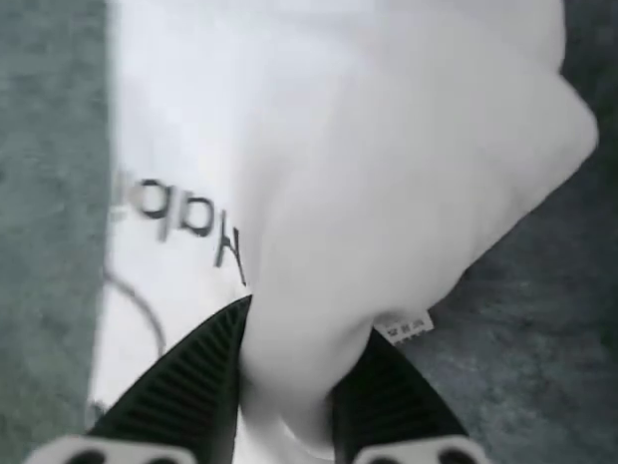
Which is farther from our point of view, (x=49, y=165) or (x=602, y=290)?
(x=49, y=165)

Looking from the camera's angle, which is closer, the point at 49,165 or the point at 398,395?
the point at 398,395

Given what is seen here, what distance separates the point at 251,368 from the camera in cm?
13.1

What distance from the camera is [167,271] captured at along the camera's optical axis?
192mm

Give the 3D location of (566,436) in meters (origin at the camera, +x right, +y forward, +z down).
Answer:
(0.100, 0.172, 0.079)

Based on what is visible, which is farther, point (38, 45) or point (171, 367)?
point (38, 45)

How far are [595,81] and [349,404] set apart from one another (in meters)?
0.129

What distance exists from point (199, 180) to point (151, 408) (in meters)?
0.111

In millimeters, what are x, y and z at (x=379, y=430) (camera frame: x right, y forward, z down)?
(15, 95, 42)

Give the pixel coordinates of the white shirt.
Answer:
[390,176]

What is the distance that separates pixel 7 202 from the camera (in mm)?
195

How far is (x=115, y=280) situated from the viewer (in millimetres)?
194

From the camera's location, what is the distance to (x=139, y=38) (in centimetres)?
16.9

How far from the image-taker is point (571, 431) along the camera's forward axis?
171 millimetres

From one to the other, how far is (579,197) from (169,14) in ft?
0.519

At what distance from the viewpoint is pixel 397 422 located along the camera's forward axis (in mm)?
96

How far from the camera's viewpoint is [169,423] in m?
0.095

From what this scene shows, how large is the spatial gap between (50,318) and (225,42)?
14.2 centimetres
